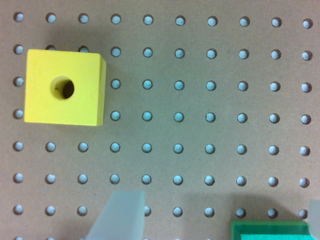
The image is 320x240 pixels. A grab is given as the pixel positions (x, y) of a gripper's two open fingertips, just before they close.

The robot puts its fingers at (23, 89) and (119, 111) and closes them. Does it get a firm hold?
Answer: Yes

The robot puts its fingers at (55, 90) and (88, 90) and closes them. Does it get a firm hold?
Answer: No

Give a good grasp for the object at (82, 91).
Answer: [[24, 88], [118, 92]]

